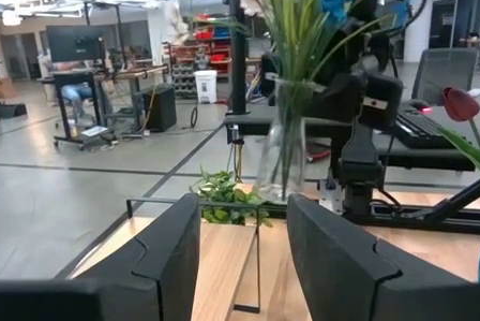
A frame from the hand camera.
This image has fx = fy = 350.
How long is the dark red bloom at (461, 105) physically, in meters?

Approximately 0.047 metres

Where along the depth axis is the dark red bloom at (461, 105), counting from the camera, in meters?

Approximately 0.425 metres

